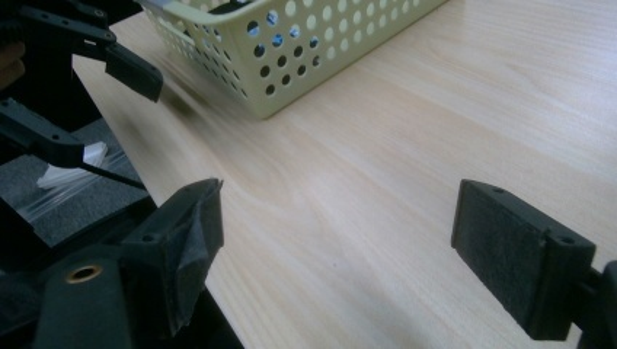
distance from camera to pixel column 179, row 109?
[A] 13 centimeters
[B] 3 centimeters
[C] 27 centimeters
[D] 6 centimeters
[C] 27 centimeters
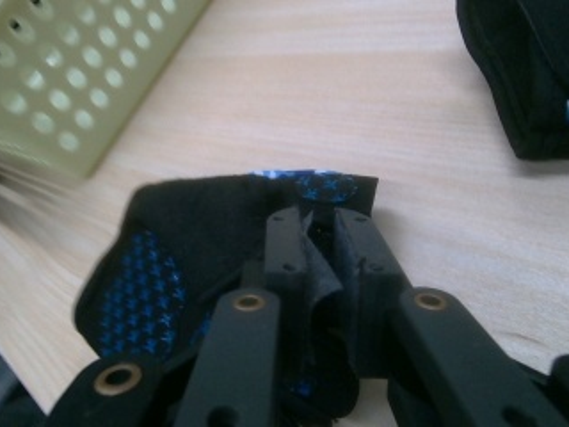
distance from camera to the patterned glove at column 560, row 80?
[A] 20 centimeters
[B] 10 centimeters
[B] 10 centimeters
